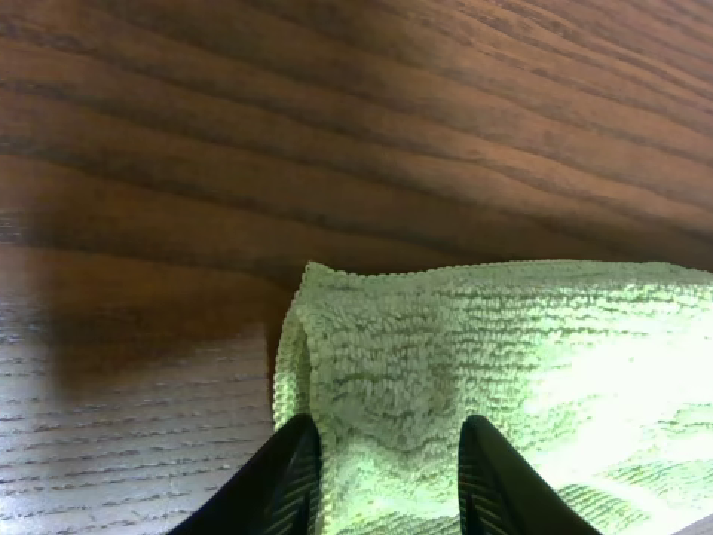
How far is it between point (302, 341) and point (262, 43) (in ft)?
0.229

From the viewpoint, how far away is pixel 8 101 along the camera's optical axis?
0.096m

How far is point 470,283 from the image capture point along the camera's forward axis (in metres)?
0.127

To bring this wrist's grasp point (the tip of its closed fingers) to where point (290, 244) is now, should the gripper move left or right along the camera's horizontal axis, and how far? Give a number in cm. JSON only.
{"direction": "left", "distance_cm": 2.1}

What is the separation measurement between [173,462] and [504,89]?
13.8cm

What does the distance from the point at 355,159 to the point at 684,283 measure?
0.116m

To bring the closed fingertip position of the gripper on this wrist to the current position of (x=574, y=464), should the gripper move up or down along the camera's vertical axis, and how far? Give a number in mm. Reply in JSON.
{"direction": "down", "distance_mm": 31}

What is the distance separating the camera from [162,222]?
110 millimetres

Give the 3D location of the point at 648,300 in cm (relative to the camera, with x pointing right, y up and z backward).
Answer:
(9.1, -1.0, -14.4)

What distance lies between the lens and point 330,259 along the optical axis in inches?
5.04

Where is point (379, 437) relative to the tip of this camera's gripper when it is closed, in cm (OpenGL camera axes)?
(0.1, -0.6, -1.8)

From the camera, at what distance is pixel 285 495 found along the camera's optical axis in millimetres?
72

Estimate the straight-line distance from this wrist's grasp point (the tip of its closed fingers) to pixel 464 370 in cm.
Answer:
3.8

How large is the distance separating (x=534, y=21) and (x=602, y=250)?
0.083m

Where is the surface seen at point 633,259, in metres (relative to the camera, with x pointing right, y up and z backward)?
(0.108, 0.003, -0.180)

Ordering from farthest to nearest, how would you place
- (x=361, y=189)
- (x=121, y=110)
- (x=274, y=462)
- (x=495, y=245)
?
(x=495, y=245)
(x=361, y=189)
(x=121, y=110)
(x=274, y=462)

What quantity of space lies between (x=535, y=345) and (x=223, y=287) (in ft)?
0.277

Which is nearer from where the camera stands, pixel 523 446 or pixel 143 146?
pixel 143 146

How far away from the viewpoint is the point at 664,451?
0.177m

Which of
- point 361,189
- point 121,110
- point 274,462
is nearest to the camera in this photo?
point 274,462

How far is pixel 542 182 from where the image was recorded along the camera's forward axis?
15.6 centimetres

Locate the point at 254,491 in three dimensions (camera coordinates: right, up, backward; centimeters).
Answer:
(-1.3, -2.9, -6.4)

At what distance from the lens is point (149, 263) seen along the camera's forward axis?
0.361 ft

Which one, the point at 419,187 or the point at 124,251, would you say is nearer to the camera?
the point at 124,251

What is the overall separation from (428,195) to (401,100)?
2.7cm

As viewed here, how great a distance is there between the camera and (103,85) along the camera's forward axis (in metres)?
0.102
